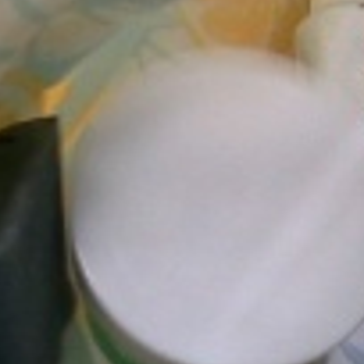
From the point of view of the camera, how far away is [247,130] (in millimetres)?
84

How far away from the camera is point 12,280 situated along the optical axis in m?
0.067

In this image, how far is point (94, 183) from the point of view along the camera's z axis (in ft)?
0.262

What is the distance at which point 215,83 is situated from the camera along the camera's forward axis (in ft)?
0.281

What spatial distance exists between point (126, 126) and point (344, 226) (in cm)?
2.5

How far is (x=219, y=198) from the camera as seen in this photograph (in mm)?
80

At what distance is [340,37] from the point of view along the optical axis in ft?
0.496

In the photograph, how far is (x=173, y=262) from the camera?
7.7cm

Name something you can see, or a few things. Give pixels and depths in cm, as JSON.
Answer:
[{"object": "white tube", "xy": [362, 44], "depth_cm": 15.0}]

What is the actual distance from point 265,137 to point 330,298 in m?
0.019

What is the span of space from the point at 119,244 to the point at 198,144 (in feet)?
0.046

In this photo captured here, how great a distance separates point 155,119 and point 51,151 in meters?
0.012

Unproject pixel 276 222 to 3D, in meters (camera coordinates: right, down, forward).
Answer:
(0.010, 0.004, 0.080)

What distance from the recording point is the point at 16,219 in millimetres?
71

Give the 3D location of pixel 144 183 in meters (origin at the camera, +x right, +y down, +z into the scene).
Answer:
(-0.004, 0.000, 0.080)
